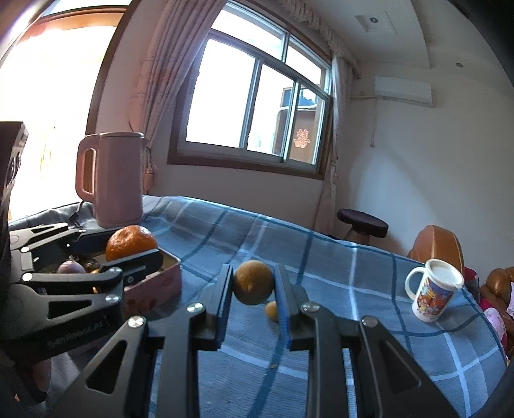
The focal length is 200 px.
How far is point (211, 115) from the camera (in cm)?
128.9
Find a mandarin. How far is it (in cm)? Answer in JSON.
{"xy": [130, 241], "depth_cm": 13.1}
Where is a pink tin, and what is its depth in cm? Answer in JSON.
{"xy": [154, 283], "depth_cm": 20.9}
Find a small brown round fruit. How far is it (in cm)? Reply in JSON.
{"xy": [252, 282], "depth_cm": 10.6}
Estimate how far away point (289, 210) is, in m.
2.103
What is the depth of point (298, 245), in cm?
39.9
